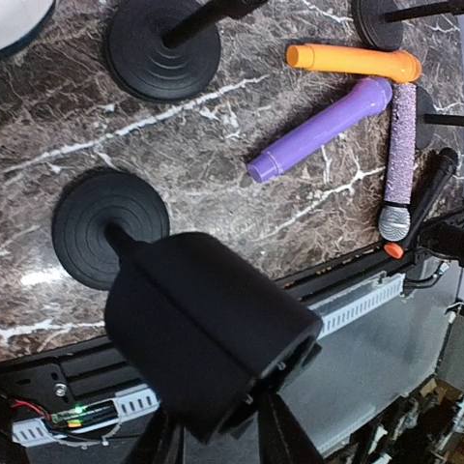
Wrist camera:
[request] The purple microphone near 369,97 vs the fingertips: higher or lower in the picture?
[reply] higher
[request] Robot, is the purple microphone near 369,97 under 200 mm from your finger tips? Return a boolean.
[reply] false
